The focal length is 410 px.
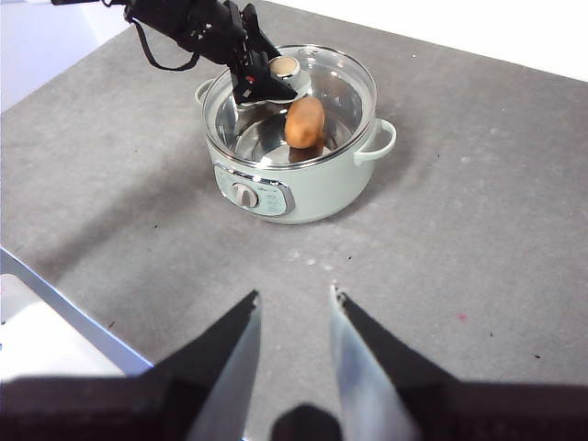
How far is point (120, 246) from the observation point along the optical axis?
61.5 centimetres

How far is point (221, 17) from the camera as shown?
457 millimetres

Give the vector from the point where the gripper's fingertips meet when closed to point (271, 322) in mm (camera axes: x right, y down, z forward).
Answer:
(-38, 107, 394)

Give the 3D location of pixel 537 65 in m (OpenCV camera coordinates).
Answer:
(0.429, -0.280, 0.758)

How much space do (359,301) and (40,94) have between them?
0.776 m

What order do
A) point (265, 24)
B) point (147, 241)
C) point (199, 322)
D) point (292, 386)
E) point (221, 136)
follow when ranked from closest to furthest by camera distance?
point (292, 386)
point (199, 322)
point (221, 136)
point (147, 241)
point (265, 24)

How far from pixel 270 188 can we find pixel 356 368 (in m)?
0.432

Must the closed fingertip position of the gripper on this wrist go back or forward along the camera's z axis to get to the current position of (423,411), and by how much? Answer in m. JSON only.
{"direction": "back", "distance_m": 0.070}

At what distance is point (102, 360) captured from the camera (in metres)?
0.522

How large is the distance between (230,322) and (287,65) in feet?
1.543

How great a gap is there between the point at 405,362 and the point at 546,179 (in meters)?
0.630

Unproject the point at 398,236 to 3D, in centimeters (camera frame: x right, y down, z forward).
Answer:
(13.6, 2.4, 58.2)

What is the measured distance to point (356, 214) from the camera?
0.611 metres

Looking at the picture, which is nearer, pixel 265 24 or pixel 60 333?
pixel 60 333

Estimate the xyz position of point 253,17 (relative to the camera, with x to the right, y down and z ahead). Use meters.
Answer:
(-0.057, -0.236, 0.488)

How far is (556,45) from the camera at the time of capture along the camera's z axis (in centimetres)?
71.3

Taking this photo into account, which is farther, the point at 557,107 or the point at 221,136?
the point at 557,107

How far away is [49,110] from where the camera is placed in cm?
81.5

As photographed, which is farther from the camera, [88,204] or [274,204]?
[88,204]

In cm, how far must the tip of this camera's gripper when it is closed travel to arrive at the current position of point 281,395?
38.8

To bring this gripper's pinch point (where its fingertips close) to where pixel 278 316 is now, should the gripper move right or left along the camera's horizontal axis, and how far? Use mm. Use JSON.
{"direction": "left", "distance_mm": 29}

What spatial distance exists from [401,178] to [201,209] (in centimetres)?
31.4

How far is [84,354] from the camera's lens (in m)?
0.527

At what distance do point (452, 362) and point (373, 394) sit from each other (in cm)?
44.1

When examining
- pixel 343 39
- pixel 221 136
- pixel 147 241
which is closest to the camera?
pixel 221 136

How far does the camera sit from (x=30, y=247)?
0.628 metres

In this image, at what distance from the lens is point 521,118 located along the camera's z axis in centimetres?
68.8
